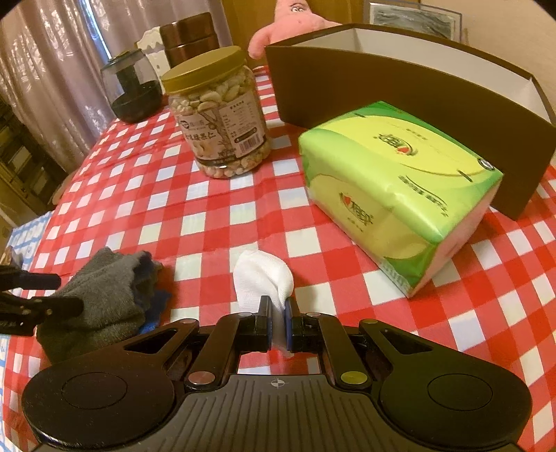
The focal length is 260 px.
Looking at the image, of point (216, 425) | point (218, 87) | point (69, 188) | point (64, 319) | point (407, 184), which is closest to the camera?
point (216, 425)

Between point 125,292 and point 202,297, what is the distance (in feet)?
0.22

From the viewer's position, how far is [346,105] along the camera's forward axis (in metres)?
0.26

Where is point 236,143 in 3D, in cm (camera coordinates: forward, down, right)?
(26.6, -10.5, -4.4)

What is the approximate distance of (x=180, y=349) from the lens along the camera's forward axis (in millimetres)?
75

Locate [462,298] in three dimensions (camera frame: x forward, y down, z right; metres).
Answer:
(0.164, 0.046, 0.147)

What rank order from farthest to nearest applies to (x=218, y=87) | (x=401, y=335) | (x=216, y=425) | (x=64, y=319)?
(x=218, y=87), (x=64, y=319), (x=401, y=335), (x=216, y=425)

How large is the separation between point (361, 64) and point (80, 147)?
6.663 ft

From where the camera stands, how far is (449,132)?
0.630 feet

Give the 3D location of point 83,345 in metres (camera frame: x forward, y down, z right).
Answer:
(0.166, 0.092, -0.169)

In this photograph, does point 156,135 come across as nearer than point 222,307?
No

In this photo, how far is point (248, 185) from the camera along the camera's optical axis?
0.944 feet

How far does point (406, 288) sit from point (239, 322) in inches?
4.95

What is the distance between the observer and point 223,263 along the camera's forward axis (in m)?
0.23

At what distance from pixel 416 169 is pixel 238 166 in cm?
20.4

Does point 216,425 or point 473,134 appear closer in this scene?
point 216,425

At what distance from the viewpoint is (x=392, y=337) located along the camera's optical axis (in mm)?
82

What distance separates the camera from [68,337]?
163 mm

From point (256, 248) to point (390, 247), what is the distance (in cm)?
11.8

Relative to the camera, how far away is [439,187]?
0.12m

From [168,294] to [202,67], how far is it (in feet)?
0.69

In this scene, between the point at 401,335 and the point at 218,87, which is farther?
the point at 218,87

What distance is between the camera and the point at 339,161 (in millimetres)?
162
